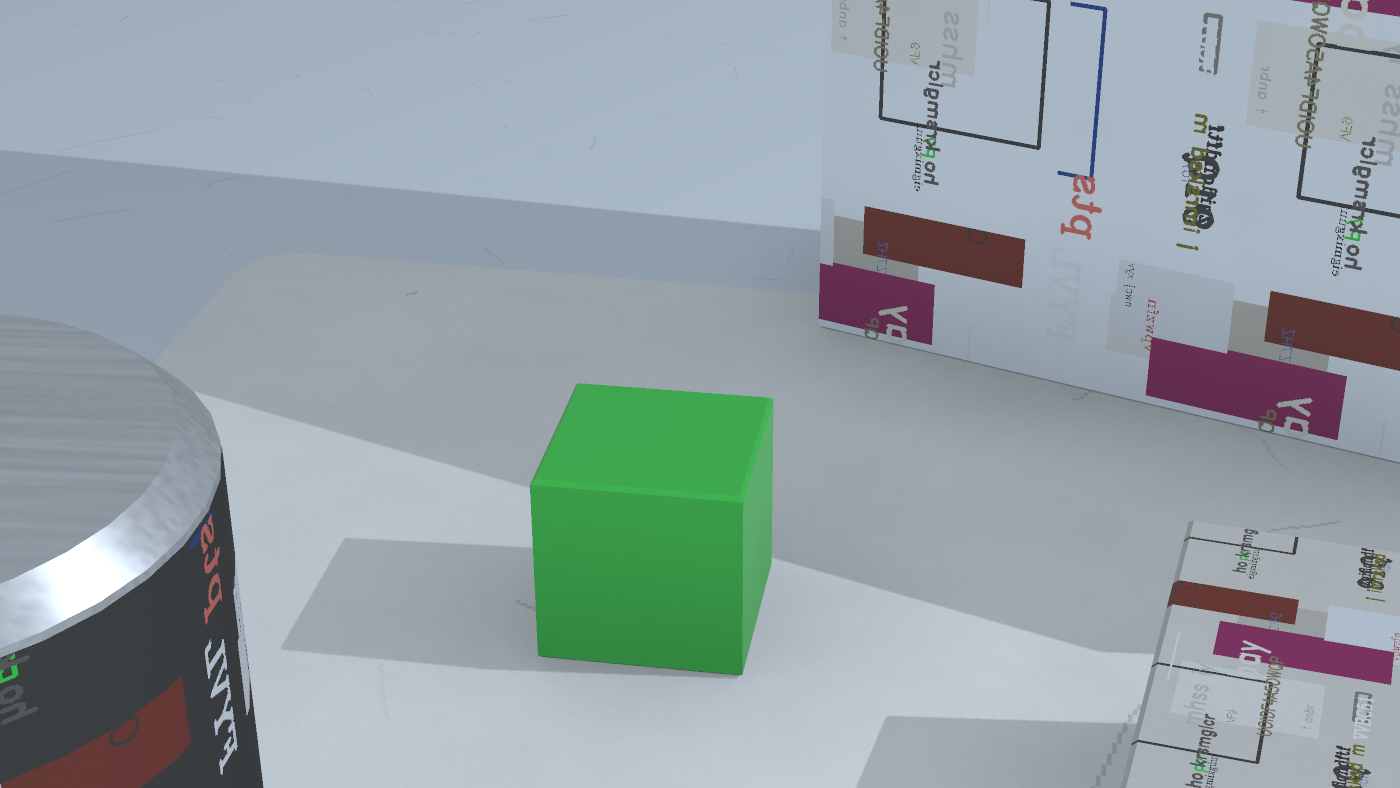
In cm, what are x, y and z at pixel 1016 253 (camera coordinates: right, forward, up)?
(6.6, 46.6, 2.9)

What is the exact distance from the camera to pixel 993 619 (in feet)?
1.30

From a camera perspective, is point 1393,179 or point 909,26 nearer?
point 1393,179

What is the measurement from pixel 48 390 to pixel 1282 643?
0.18 metres

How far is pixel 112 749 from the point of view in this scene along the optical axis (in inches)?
8.62

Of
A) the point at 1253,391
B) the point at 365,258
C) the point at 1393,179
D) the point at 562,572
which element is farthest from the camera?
the point at 365,258

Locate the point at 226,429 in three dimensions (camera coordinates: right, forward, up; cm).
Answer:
(-9.7, 45.9, -0.7)

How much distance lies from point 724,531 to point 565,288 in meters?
0.16

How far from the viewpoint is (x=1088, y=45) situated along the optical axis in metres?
0.44

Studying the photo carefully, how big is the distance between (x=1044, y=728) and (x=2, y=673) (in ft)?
0.67

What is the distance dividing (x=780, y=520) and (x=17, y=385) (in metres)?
0.21

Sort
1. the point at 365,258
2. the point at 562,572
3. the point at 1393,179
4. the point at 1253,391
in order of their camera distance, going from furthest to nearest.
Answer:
the point at 365,258
the point at 1253,391
the point at 1393,179
the point at 562,572

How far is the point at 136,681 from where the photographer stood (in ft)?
0.72

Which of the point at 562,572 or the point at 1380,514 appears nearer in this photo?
the point at 562,572

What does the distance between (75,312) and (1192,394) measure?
0.25 m

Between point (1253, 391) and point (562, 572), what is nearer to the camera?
point (562, 572)

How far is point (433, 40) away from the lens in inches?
26.31

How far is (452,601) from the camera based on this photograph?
1.322ft

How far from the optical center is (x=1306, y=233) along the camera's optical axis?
1.419ft

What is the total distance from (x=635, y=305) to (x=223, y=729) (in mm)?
280

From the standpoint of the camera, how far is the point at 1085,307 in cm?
46.3

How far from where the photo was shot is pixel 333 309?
508 mm

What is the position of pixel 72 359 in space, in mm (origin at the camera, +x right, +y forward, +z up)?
(-69, 247, 4)
